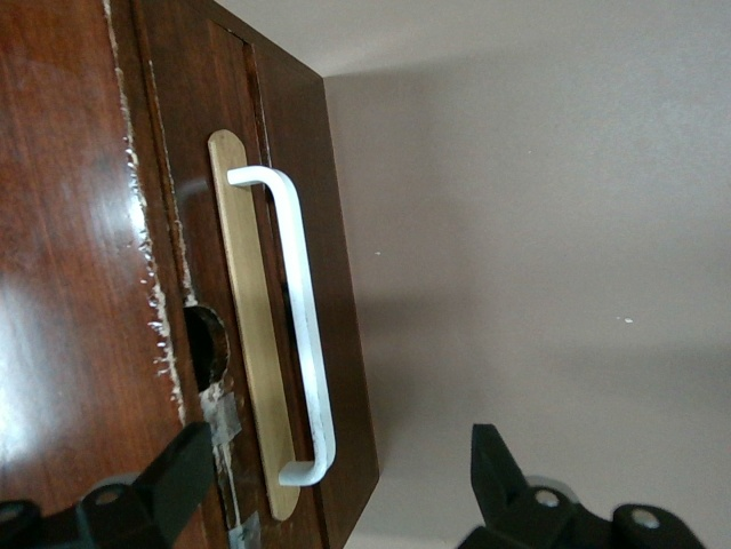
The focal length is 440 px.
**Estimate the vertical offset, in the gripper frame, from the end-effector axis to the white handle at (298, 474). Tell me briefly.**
Go 4.7 centimetres down.

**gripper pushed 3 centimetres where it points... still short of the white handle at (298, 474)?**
Yes

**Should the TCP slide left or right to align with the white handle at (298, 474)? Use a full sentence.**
Relative to the end effector, the white handle at (298, 474) falls on the left.

